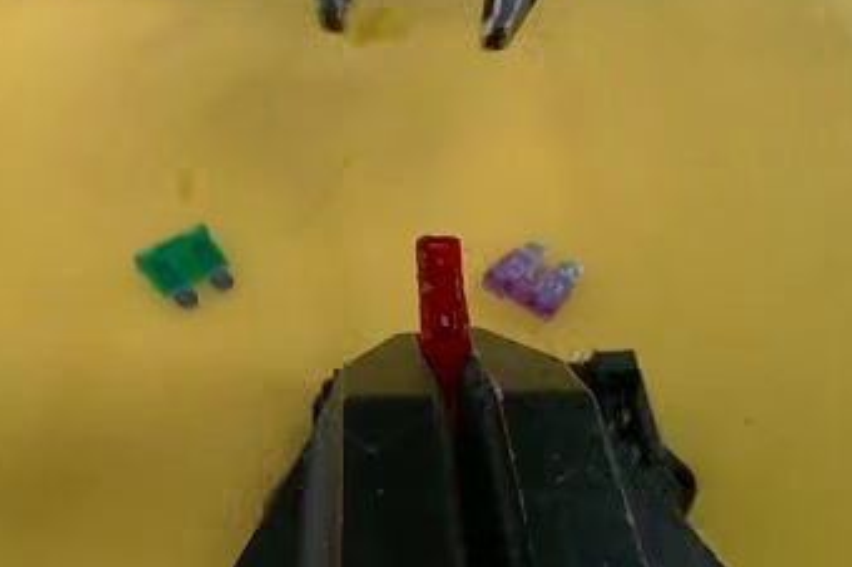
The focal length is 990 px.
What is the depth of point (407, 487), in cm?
6.7
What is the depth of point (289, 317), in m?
0.220
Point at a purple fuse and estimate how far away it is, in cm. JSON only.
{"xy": [507, 277], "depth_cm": 22.4}
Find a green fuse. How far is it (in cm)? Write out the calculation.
Location: (189, 257)
Edges: (155, 285), (222, 251)
Size in the image = sqrt((222 - 155)^2 + (285 - 251)^2) = 75 px
Real size ≈ 1.7 cm
Distance from the camera = focal length * real size / size in the image = 990 * 1.7 / 75 = 22.4 cm
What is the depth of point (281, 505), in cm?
7.3
